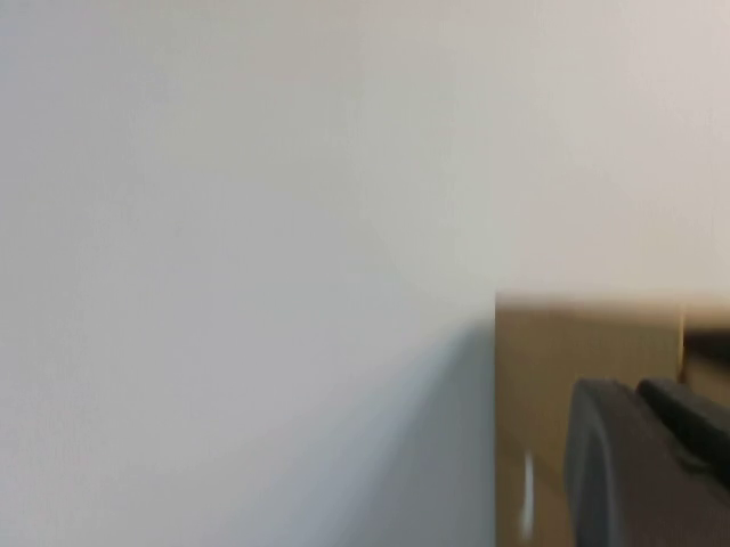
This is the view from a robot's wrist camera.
Q: How far away from the viewer does the surface at (623,446) sit? Reply in plain English.
A: From the viewpoint of this photo, the surface at (623,446) is 9.1 centimeters away.
Q: what depth is the surface at (723,489) at
Reply in plain English.
A: The estimated depth of the surface at (723,489) from the camera is 8.2 centimeters.
Q: Depth estimate for the surface at (631,480), please. Reply in plain English.
A: In camera coordinates, the surface at (631,480) has a depth of 8.2 centimeters.
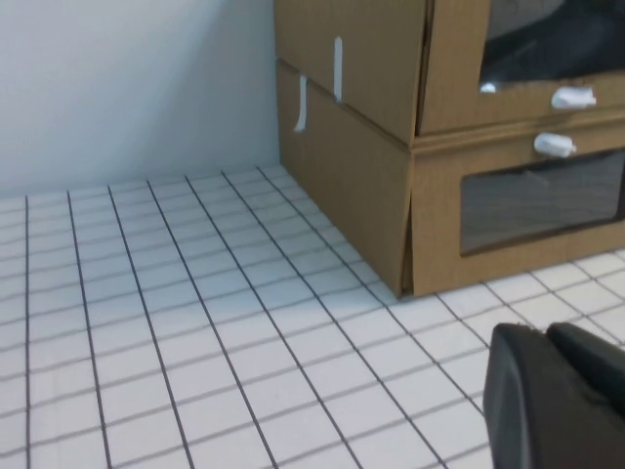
Q: How far away from the viewer does the pale back wall at pixel (127,87) sit? Reply in plain English.
A: From the viewpoint of this photo, the pale back wall at pixel (127,87) is 68.4 centimeters away.
Q: what depth is the surface at (367,445) at
Reply in plain English.
A: The estimated depth of the surface at (367,445) from the camera is 37.9 centimeters.
Q: Depth estimate for the surface at (207,354), please. Reply in plain English.
A: In camera coordinates, the surface at (207,354) has a depth of 45.6 centimeters.
